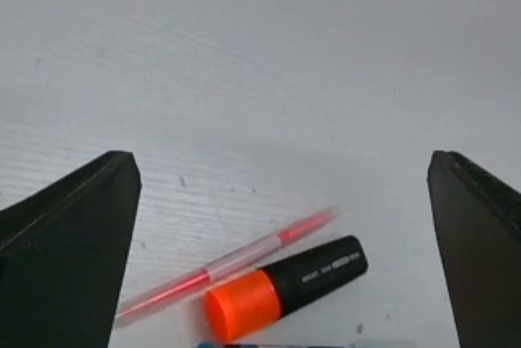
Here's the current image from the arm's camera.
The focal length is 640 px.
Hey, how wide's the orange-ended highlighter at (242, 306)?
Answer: 25 mm
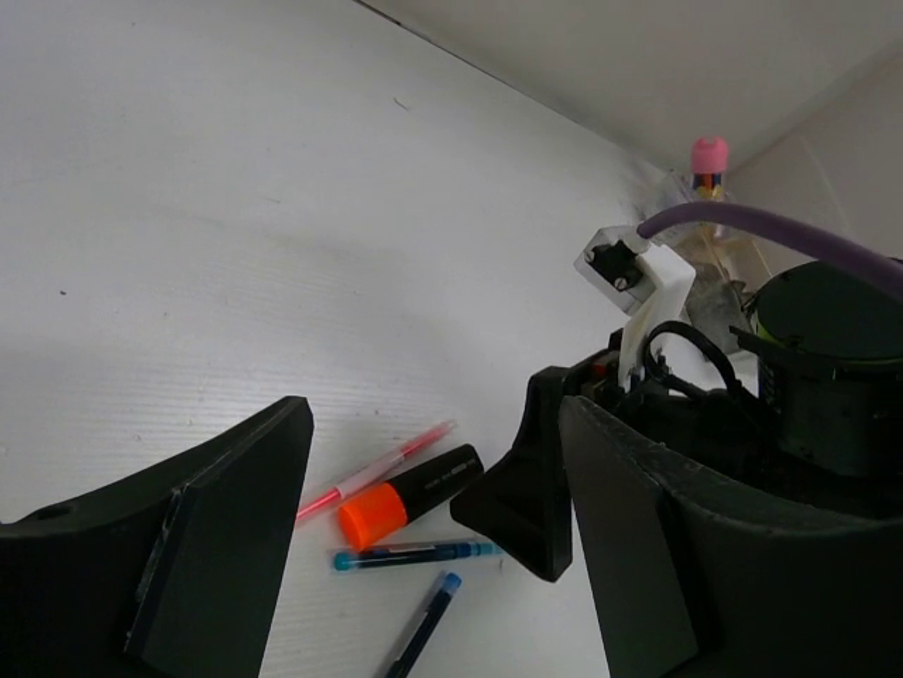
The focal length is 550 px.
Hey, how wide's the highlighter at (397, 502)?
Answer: 26 mm
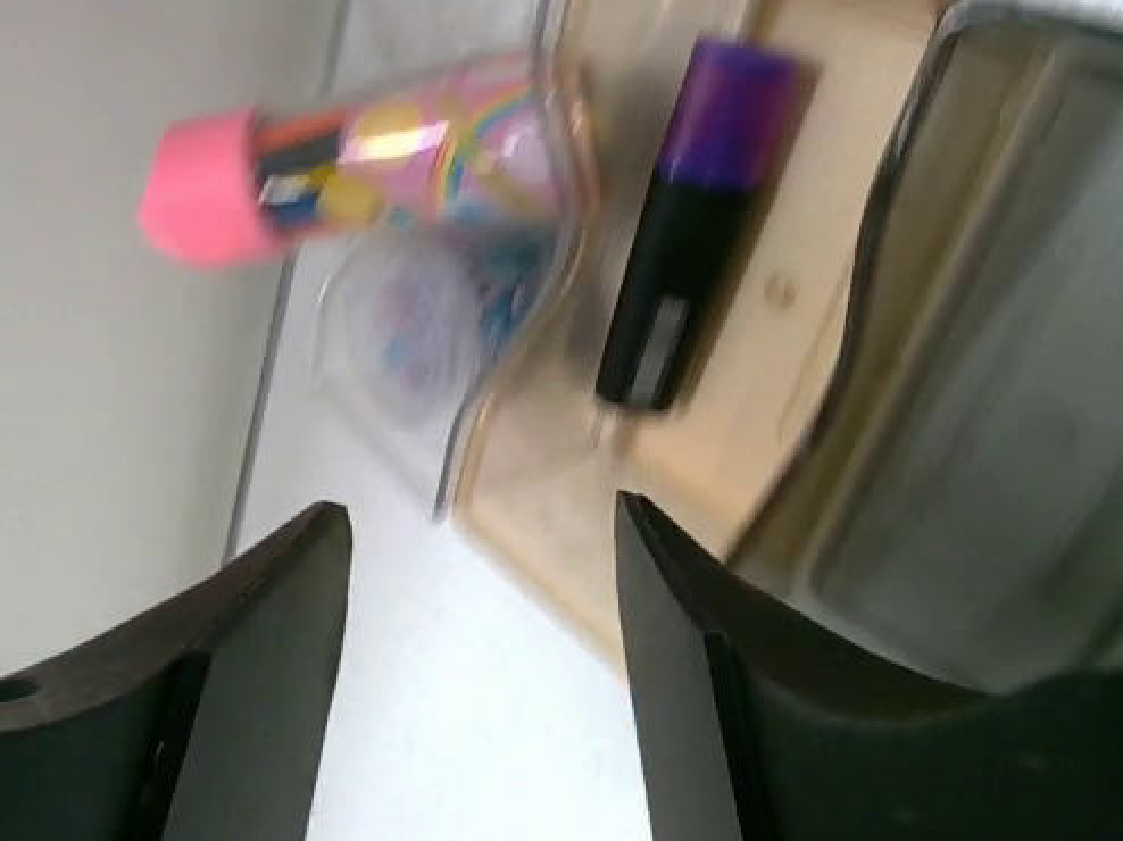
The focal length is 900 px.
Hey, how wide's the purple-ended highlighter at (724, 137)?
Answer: 25 mm
